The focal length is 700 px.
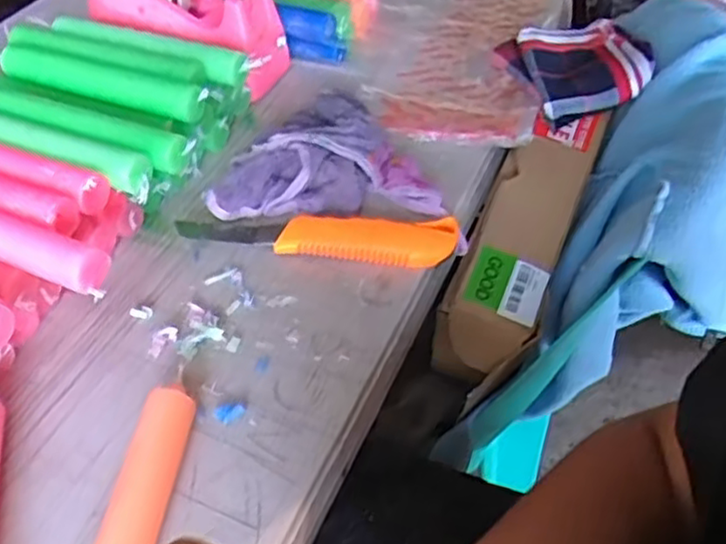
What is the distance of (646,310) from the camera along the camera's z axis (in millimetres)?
616

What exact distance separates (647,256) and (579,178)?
15.9cm

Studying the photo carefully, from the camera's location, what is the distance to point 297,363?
0.444 m

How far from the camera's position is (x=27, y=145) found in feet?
1.580

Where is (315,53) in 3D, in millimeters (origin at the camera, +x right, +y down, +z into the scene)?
(-46, -212, 673)

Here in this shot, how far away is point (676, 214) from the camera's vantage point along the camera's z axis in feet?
1.603

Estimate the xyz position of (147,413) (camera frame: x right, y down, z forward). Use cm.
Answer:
(-11.9, 7.9, 37.9)

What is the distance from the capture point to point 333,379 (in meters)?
0.437

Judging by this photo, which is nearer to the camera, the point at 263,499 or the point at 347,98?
the point at 263,499

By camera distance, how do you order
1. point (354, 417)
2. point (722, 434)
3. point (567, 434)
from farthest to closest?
point (567, 434), point (354, 417), point (722, 434)

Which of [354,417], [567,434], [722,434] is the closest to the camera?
[722,434]

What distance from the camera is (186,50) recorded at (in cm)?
55.5

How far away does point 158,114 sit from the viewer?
0.529 metres

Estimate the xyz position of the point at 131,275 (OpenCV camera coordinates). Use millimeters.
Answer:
(-167, 3, 492)

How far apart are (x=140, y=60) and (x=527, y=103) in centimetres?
32.7

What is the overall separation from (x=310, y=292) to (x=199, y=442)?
0.131m

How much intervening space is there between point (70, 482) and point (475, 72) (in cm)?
49.0

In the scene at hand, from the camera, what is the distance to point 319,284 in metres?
0.487

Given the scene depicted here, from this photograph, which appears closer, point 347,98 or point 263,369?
point 263,369

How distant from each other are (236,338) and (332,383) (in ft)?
0.228

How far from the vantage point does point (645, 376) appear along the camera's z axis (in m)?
1.311

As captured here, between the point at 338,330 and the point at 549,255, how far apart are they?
29.0 centimetres
